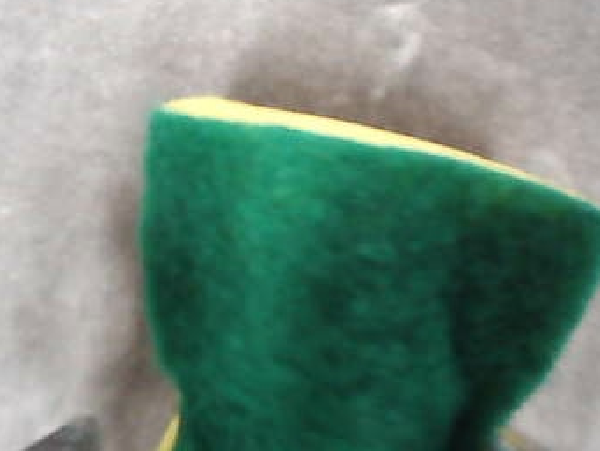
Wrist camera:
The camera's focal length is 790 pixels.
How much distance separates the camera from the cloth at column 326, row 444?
0.112 meters
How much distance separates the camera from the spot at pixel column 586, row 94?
0.146 meters
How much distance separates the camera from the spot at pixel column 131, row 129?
0.147 meters
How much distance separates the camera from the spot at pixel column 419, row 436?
0.113 meters
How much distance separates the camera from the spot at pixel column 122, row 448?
0.147 meters
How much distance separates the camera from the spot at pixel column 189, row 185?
0.113 meters
